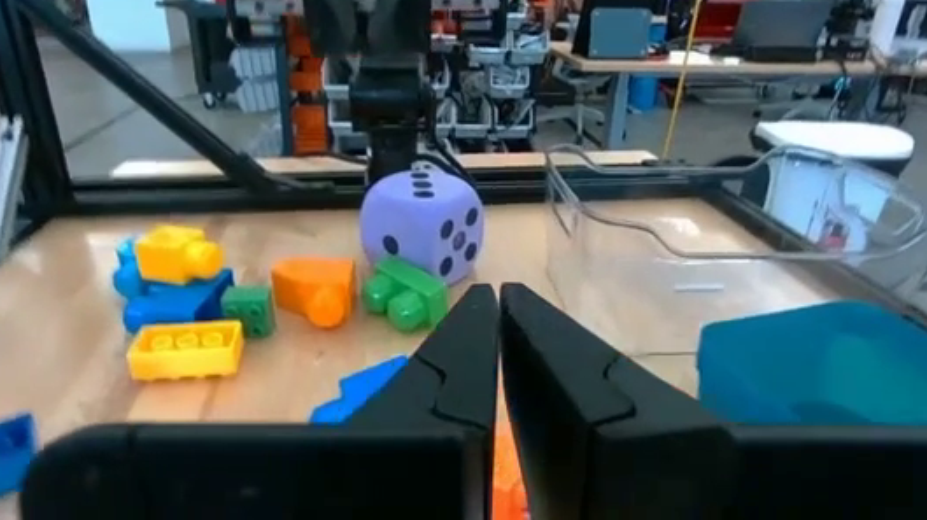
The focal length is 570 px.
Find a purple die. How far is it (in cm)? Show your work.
Pixel: (423, 207)
Edge pixels: (362, 205), (482, 237)
Size in pixels = √((482 − 362)² + (237 − 205)²) = 124 px
True size ≈ 10.4 cm
Distance = focal length × true size ÷ size in pixels = 570 × 10.4 ÷ 124 = 47.8 cm
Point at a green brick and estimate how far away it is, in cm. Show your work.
Pixel: (247, 300)
Edge pixels: (247, 286), (247, 337)
Size in pixels = 337 − 286 = 51 px
True size ≈ 3.6 cm
Distance = focal length × true size ÷ size in pixels = 570 × 3.6 ÷ 51 = 40.2 cm
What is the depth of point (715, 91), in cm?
475.0
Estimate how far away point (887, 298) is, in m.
0.413
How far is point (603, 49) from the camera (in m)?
2.167
